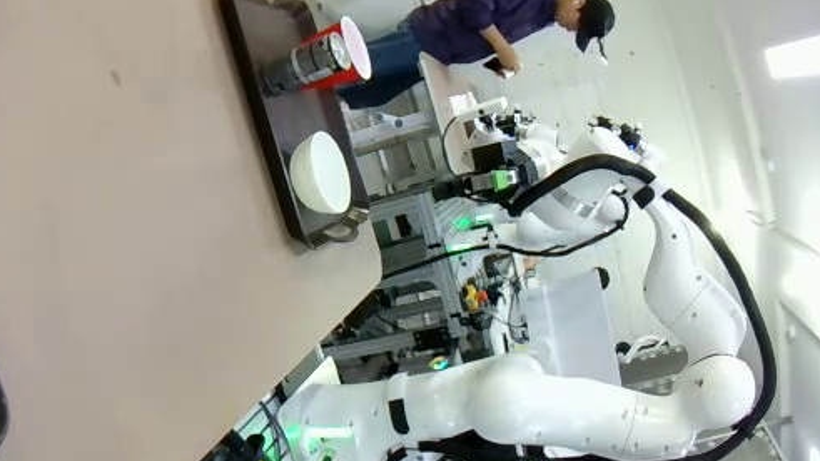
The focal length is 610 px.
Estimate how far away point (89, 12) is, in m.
0.555
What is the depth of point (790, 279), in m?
3.014
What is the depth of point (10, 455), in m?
0.384
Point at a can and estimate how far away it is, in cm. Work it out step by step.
Position in the image: (323, 55)
Endpoints: (263, 82), (345, 46)
Apparent size = √((345 − 263)² + (82 − 46)²) = 90 px
Actual size ≈ 12.9 cm
Distance = focal length × actual size ÷ apparent size = 610 × 12.9 ÷ 90 = 87.4 cm
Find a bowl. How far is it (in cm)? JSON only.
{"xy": [318, 164], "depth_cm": 86.9}
